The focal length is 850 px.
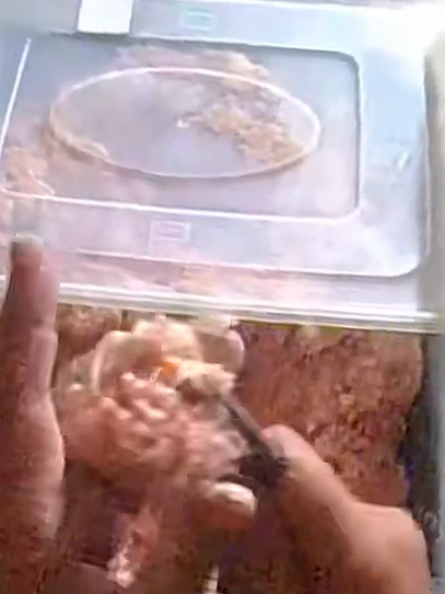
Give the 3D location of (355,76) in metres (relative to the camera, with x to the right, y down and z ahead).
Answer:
(0.083, -0.138, 0.562)

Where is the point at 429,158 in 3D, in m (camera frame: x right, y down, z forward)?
(0.124, -0.082, 0.534)

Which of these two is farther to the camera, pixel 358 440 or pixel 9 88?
pixel 9 88

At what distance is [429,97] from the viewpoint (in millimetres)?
560

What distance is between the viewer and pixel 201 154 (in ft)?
1.731

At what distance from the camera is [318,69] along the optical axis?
56.6cm

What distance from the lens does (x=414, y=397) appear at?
48.5cm

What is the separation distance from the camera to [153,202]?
1.671 feet

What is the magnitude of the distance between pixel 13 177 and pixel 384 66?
24.5cm

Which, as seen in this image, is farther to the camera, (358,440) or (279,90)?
(279,90)

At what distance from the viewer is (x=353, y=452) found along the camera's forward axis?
0.487m

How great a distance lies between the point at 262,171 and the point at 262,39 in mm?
110

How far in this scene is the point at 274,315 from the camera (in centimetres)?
47.4

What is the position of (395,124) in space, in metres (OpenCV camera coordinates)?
(0.104, -0.104, 0.541)

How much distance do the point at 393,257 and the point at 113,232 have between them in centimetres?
15.8

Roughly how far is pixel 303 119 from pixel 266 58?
0.059 m

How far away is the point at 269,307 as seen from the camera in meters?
0.474

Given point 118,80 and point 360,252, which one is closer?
point 360,252

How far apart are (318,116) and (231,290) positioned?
137 millimetres

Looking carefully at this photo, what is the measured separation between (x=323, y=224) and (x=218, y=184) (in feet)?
0.220

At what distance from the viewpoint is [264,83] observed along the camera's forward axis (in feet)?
1.834
